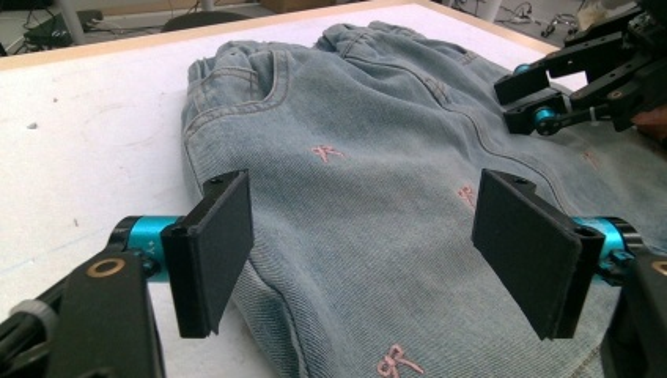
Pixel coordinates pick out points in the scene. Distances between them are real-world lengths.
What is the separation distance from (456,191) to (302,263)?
10.2 centimetres

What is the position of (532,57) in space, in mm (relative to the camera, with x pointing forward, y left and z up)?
(421, -247, 163)

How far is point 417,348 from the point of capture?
0.476ft

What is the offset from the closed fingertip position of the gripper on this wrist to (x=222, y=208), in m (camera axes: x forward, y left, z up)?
(-0.030, 0.037, 0.003)

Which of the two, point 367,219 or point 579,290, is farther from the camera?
point 367,219

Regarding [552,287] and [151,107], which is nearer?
[552,287]

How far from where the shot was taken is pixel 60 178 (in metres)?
0.19

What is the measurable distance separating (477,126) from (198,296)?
22.5 centimetres

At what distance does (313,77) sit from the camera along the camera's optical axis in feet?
0.76

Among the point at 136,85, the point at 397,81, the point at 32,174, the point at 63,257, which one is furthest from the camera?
the point at 136,85

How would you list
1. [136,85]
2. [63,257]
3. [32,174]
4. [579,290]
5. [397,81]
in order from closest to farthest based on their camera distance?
[579,290] < [63,257] < [32,174] < [397,81] < [136,85]

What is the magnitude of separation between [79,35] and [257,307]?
1.71 m

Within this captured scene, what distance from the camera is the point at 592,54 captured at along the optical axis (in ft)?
0.83

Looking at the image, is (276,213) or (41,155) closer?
(276,213)

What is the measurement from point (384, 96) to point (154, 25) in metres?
2.26

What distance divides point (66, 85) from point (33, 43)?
188.2 cm

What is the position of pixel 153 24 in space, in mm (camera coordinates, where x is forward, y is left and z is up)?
(2020, 1075, 978)

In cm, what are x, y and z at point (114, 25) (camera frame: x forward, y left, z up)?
(193.2, 125.3, 92.8)

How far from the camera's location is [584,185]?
225 millimetres

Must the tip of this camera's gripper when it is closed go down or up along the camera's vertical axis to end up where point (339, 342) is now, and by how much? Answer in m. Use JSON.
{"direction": "down", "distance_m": 0.056}

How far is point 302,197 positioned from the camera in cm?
17.8

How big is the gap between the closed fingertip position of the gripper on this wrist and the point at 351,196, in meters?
0.07

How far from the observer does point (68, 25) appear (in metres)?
1.33

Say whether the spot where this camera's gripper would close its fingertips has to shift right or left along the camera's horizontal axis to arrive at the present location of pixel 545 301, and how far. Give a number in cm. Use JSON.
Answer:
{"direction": "right", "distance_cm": 3.8}

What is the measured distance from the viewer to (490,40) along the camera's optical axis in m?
0.45

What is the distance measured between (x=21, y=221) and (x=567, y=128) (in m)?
0.36

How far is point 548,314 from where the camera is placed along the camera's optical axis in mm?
76
